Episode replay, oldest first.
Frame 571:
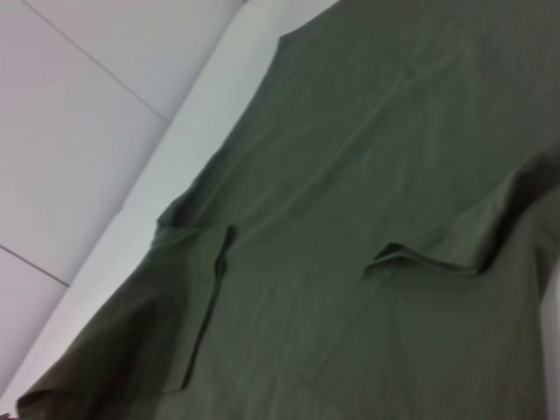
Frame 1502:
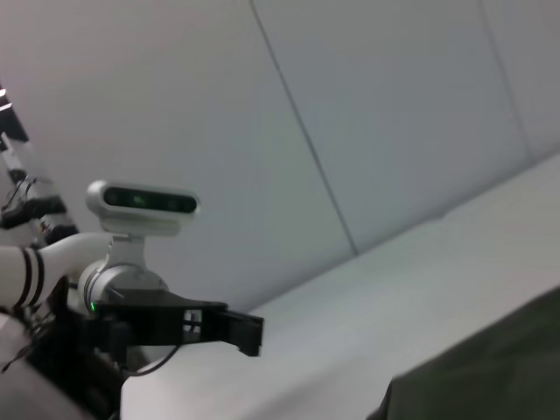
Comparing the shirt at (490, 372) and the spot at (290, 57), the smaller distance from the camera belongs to the shirt at (490, 372).
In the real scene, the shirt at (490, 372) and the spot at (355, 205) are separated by 490 mm, point to point.
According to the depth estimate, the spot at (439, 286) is 688 mm from the camera.
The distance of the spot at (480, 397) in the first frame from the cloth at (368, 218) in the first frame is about 179 mm.
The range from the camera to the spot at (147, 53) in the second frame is 802 mm.
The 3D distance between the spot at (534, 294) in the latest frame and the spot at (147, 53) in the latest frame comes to 619 mm.
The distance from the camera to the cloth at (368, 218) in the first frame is 412 mm.
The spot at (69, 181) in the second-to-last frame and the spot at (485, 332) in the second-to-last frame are 857 mm apart.
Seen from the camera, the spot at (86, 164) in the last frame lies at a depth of 805 mm.
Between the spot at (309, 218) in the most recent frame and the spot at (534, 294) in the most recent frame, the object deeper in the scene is the spot at (309, 218) in the most recent frame.
